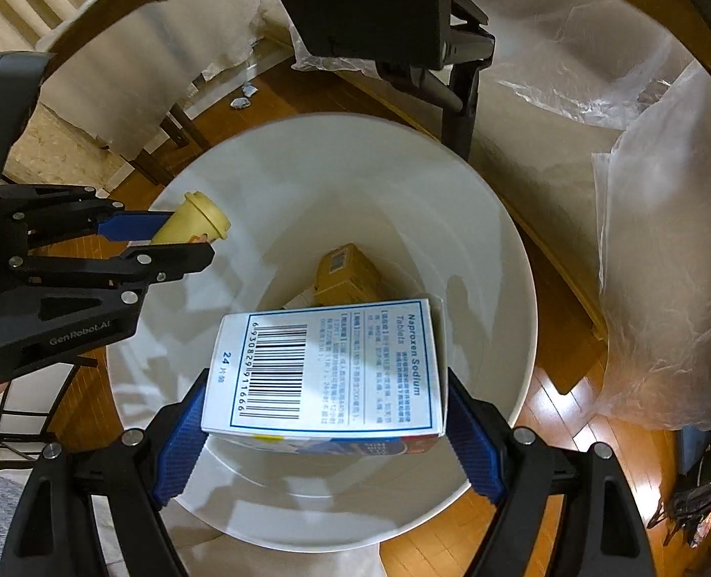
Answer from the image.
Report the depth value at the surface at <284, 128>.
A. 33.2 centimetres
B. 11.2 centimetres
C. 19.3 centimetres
C.
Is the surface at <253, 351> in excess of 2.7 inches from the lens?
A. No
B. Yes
B.
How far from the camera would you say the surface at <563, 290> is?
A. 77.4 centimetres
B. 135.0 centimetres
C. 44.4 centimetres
A.
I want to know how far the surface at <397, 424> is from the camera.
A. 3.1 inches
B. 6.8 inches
A.
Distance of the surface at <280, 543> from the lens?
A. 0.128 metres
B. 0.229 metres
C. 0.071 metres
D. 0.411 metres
A.
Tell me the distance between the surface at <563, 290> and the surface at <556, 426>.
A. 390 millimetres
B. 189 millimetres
A.
